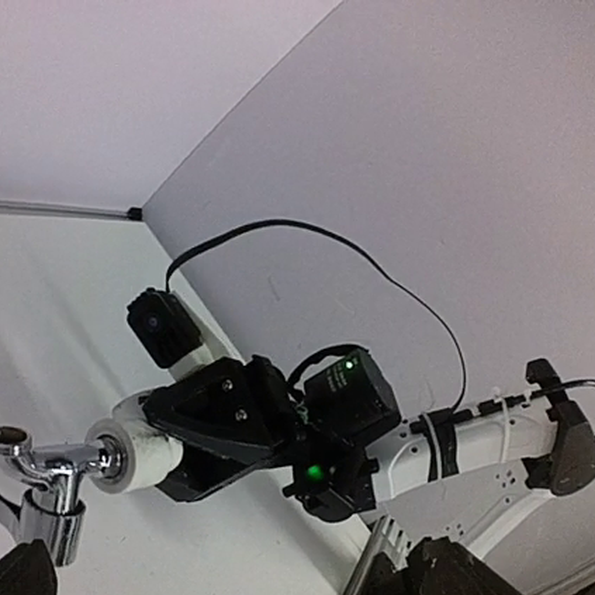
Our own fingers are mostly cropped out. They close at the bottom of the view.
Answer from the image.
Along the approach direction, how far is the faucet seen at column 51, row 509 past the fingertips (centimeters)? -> About 9.8cm.
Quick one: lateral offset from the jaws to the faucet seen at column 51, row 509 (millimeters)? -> 101mm left.
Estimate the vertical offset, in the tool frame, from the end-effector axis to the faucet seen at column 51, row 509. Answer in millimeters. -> 93mm down.
